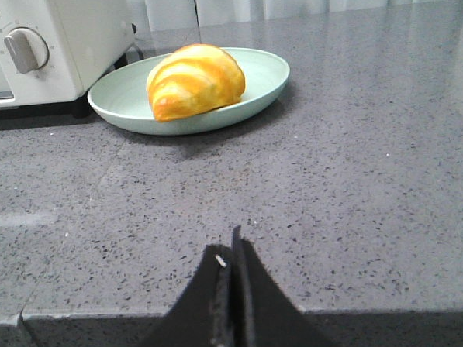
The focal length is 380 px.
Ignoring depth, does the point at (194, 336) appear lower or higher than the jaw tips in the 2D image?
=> The point at (194, 336) is lower in the 2D image.
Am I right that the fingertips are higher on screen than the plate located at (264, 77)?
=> No.
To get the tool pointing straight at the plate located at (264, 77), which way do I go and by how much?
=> Needs 1.5 in to the right and 0.8 in up to point at the plate located at (264, 77).
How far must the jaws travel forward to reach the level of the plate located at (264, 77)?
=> It's 12.2 in.
